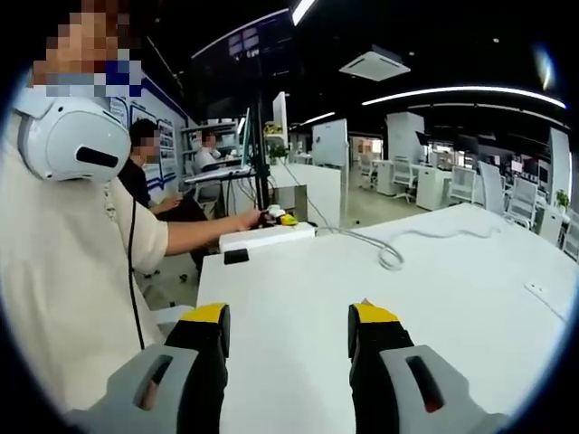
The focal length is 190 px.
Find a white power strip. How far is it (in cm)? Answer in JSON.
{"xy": [248, 240], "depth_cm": 41.0}
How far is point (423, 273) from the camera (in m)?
0.267
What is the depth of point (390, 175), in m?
3.515
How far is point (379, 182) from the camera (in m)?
3.848
